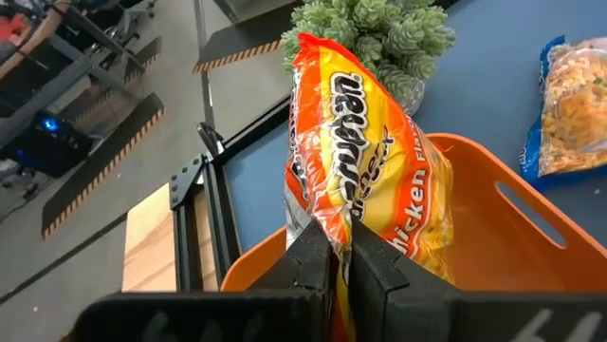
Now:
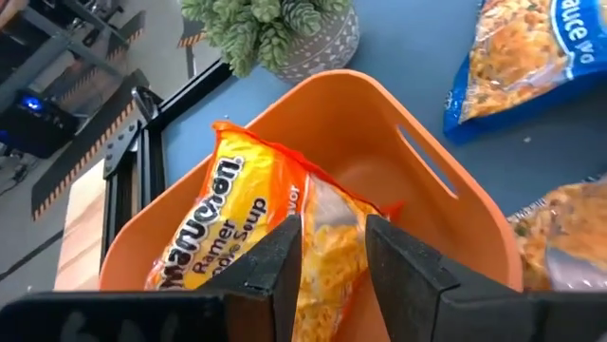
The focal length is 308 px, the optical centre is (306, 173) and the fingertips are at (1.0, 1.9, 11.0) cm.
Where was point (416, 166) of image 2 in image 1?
[513, 217]
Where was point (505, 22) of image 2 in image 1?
[573, 91]
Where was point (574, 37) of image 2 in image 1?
out of view
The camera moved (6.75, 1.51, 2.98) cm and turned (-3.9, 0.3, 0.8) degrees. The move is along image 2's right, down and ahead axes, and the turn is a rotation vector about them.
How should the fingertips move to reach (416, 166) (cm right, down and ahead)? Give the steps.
Match in image 1: (513, 217)
Lens distortion: small
Corrected for the turn = (513, 217) rotated by (3.9, -0.3, -0.8) degrees = (510, 193)
Shift in x = 510 - 416 = 94 px
Pixels from centre = 510 - 306 = 204 px
Depth = (focal length * move right - pixels from centre * move ahead) / shift = (308 * 6.75 - 204 * 2.98) / 94 = (2079 - 607.92) / 94 = 1471.08 / 94 = 15.6 cm
Right of the camera = (x - centre x) * depth / focal length = (416 - 306) * 15.6 / 308 = 5.6 cm
Down from the camera = (y - centre y) * depth / focal length = (166 - 173) * 15.6 / 308 = -0.4 cm
From the fingertips = (right, down, depth) - fingertips = (5.6, -0.4, 15.6) - (1.0, 1.9, 11.0) = (4.6, -2.3, 4.6) cm
Between the fingers? no
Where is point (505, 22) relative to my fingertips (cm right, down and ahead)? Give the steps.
Match in image 1: (573, 91)
Lens distortion: small
Corrected for the turn = (573, 91) rotated by (3.9, -0.3, -0.8) degrees = (574, 65)
Shift in x = 574 - 505 = 69 px
Pixels from centre = 574 - 306 = 268 px
Depth = (focal length * move right - pixels from centre * move ahead) / shift = (308 * 6.75 - 268 * 2.98) / 69 = (2079 - 798.64) / 69 = 1280.36 / 69 = 18.6 cm
Right of the camera: about 12.2 cm
Down from the camera: about -9.3 cm
From the fingertips = (right, down, depth) - fingertips = (12.2, -9.3, 18.6) - (1.0, 1.9, 11.0) = (11.2, -11.2, 7.6) cm
Between the fingers? no
